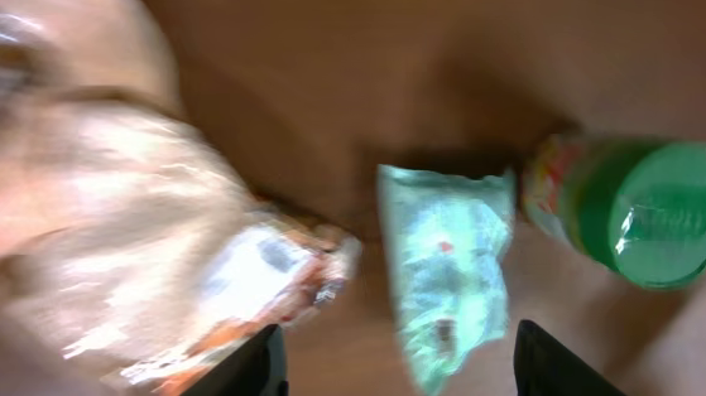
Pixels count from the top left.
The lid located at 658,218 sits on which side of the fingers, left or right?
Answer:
Right
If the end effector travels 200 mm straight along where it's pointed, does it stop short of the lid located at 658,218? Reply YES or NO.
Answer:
NO
